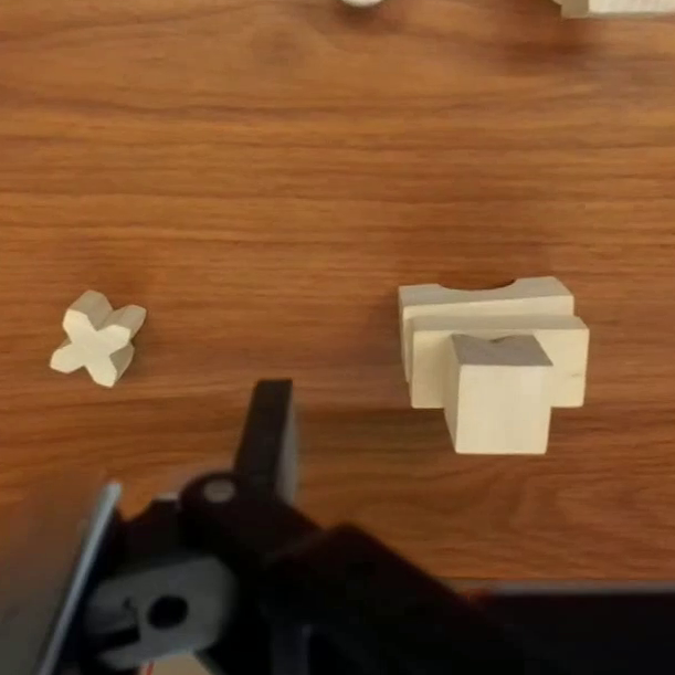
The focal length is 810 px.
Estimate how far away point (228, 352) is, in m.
0.329
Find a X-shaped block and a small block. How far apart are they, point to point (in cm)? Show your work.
X-shaped block: pixel (95, 341), depth: about 29.8 cm
Small block: pixel (502, 409), depth: about 25.9 cm
Gap in the image plane: about 14.5 cm
Depth gap = 29.8 - 25.9 = 3.9 cm
Total distance = sqrt(gap in the image plane^2 + depth gap^2) = sqrt(14.5^2 + 3.9^2) = 15.0 cm
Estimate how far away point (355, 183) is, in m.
0.308
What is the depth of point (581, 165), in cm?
30.7
